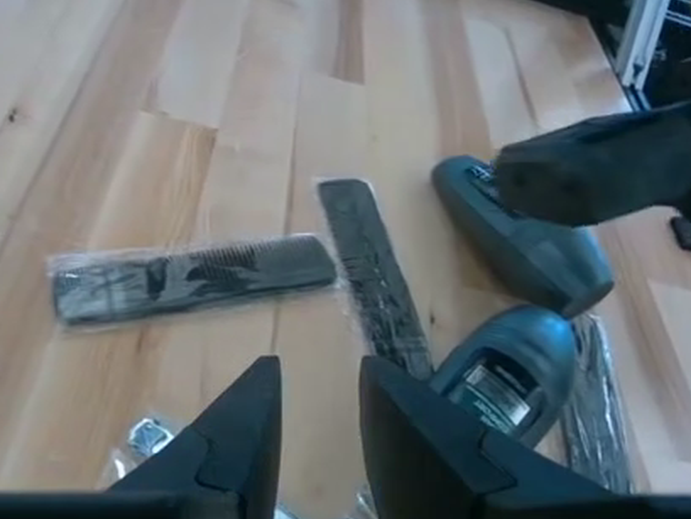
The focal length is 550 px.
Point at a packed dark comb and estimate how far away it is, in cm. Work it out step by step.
Position in the image: (122, 286)
Endpoints: (52, 293), (335, 267)
Size in pixels = √((335 - 52)² + (293 - 267)²) = 284 px
True size ≈ 12.9 cm
Depth = focal length · true size / size in pixels = 550 · 12.9 / 284 = 25.0 cm
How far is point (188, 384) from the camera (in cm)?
21.8
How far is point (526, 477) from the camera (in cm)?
6.1
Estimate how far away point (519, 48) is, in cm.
45.6
